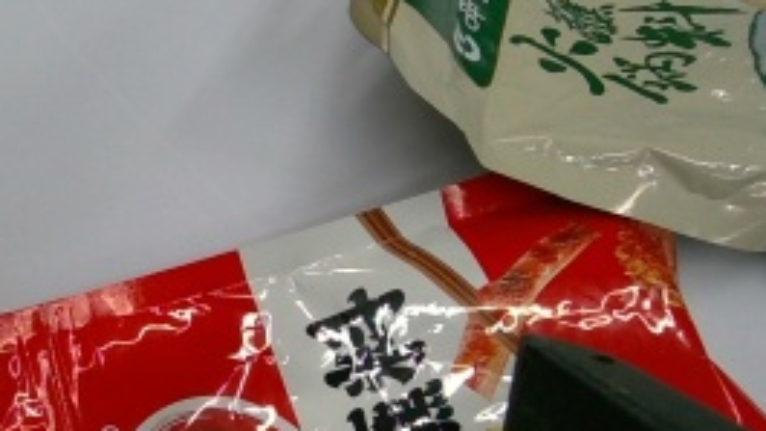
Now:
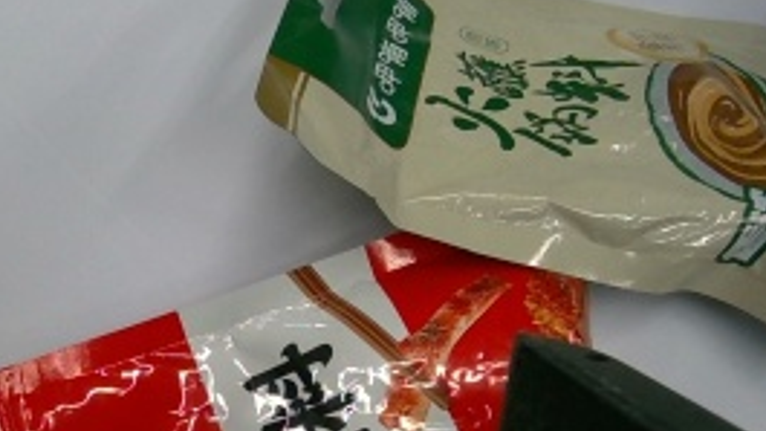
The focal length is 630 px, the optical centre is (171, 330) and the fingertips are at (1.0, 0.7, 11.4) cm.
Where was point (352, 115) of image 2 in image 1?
[440, 46]
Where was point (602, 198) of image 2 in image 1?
[705, 145]
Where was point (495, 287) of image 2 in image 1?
[583, 236]
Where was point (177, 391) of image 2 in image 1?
[236, 334]
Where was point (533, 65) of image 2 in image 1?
[622, 9]
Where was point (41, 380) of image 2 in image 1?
[92, 315]
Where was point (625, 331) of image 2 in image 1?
[718, 286]
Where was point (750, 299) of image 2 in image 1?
out of view
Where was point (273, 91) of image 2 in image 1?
[363, 10]
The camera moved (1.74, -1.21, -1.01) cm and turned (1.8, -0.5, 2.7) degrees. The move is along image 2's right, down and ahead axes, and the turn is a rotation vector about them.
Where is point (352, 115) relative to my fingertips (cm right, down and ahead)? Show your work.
Match in image 1: (440, 46)
Lens distortion: small
Corrected for the turn = (440, 46) rotated by (-1.8, 0.5, -2.7) degrees = (430, 56)
Disparity in x = 430 - 352 = 78 px
Pixels from centre = 430 - 171 = 259 px
Depth = (focal length · move right - pixels from centre · move ahead) / disparity = (630 · 1.74 - 259 · (-1.01)) / 78 = (1096.2 - (-261.59)) / 78 = 1357.79 / 78 = 17.4 cm
Right of the camera = (x - centre x) · depth / focal length = (352 - 171) · 17.4 / 630 = 5.0 cm
Down from the camera = (y - centre y) · depth / focal length = (115 - 330) · 17.4 / 630 = -5.9 cm
Offset = (right, down, depth) - fingertips = (5.0, -5.9, 17.4) - (1.0, 0.7, 11.4) = (4.0, -6.6, 6.0) cm
Between the fingers? no
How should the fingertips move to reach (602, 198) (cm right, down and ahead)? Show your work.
Match in image 1: (705, 145)
Lens distortion: small
Corrected for the turn = (705, 145) rotated by (-1.8, 0.5, -2.7) degrees = (701, 140)
Disparity in x = 701 - 602 = 99 px
Pixels from centre = 701 - 171 = 530 px
Depth = (focal length · move right - pixels from centre · move ahead) / disparity = (630 · 1.74 - 530 · (-1.01)) / 99 = (1096.2 - (-535.3)) / 99 = 1631.5 / 99 = 16.5 cm
Right of the camera = (x - centre x) · depth / focal length = (602 - 171) · 16.5 / 630 = 11.3 cm
Down from the camera = (y - centre y) · depth / focal length = (198 - 330) · 16.5 / 630 = -3.5 cm
Offset = (right, down, depth) - fingertips = (11.3, -3.5, 16.5) - (1.0, 0.7, 11.4) = (10.3, -4.2, 5.1) cm
Between the fingers? no
